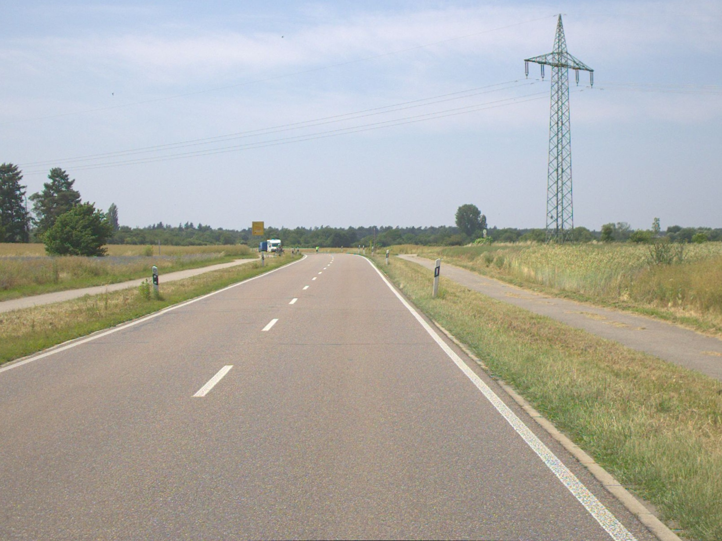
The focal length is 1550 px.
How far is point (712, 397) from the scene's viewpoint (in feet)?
54.1

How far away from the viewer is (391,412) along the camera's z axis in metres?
13.8

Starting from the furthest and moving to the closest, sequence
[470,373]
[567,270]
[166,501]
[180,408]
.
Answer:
1. [567,270]
2. [470,373]
3. [180,408]
4. [166,501]

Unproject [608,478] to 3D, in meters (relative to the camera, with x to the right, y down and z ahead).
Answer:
(1.64, 1.37, 10.23)

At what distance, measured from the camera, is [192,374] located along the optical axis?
1756cm

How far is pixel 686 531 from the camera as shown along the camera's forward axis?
8.30 meters

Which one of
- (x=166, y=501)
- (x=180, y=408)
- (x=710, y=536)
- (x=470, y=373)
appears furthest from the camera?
(x=470, y=373)

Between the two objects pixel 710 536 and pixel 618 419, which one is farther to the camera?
pixel 618 419

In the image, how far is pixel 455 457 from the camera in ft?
35.9

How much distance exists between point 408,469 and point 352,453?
0.81 meters

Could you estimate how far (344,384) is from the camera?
16453 millimetres

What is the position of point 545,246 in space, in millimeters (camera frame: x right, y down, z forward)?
(9050, -1170, 75813)

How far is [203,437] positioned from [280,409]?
220 centimetres

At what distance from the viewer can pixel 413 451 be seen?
440 inches

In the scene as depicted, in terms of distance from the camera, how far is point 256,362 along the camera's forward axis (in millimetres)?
19219

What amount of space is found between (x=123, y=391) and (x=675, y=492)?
25.4ft

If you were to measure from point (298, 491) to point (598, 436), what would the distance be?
341 cm

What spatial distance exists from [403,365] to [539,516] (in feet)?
34.3

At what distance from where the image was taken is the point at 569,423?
43.5 ft

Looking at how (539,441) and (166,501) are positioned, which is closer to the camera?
(166,501)

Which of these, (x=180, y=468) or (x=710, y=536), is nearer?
(x=710, y=536)

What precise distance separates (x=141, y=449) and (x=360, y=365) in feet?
26.1

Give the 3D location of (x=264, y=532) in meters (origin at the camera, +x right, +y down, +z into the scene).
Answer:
(-0.51, 1.37, 8.14)
